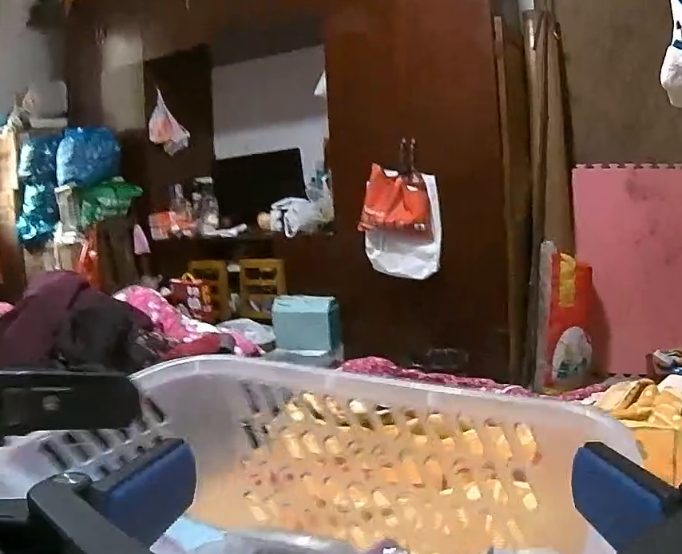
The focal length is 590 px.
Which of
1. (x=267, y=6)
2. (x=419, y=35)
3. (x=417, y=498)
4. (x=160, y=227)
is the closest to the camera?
(x=417, y=498)

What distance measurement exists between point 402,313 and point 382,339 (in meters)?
0.156

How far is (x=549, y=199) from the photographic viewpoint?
2470 millimetres

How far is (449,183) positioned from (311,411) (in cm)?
210.9

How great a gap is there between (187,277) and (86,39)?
1.721 m

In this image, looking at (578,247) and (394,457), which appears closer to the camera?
(394,457)

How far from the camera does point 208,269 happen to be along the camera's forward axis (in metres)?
2.979

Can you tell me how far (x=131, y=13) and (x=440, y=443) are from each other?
3.438 meters

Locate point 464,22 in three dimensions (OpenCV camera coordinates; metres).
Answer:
(0.480, -1.029, 2.212)

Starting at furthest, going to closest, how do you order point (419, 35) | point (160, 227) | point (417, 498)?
point (160, 227)
point (419, 35)
point (417, 498)

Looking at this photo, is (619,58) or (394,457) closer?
(394,457)

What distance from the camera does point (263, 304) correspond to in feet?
9.382

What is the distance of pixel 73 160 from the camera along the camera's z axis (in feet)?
9.722

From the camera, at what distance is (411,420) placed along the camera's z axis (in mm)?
322

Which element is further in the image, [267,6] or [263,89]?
[263,89]

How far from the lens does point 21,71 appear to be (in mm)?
3447

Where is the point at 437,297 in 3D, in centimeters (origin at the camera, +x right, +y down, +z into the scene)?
(39.8, 8.3, 245.7)

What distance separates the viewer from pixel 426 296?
8.141 ft

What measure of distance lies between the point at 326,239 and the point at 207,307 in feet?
2.165

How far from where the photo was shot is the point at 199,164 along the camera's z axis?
134.26 inches

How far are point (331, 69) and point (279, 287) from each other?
3.426ft

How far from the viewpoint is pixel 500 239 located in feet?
7.536

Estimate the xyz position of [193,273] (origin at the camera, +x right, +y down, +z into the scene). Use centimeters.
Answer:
(-75.7, -2.2, 300.4)
